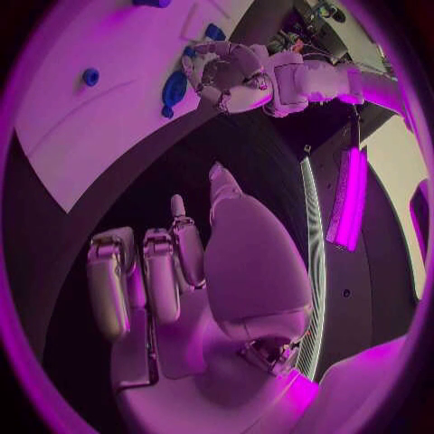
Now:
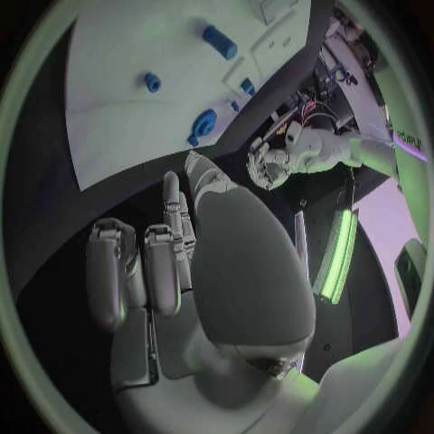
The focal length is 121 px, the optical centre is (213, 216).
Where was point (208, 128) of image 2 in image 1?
[180, 93]
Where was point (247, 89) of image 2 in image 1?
[213, 34]
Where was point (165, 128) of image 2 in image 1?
[129, 113]
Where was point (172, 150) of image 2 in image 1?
[147, 131]
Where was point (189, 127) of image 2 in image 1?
[159, 101]
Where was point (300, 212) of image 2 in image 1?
[306, 158]
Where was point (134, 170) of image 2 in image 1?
[113, 168]
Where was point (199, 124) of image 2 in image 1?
[168, 92]
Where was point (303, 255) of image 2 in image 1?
[313, 202]
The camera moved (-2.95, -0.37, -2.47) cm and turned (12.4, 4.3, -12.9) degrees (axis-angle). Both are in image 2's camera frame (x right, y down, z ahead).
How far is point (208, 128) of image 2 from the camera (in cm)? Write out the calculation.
Match in image 1: (180, 93)
Lens distortion: too large to triangulate
Depth ≈ 24.5 cm
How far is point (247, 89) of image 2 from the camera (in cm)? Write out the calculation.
Match in image 1: (213, 34)
Lens distortion: too large to triangulate
Depth ≈ 18.8 cm
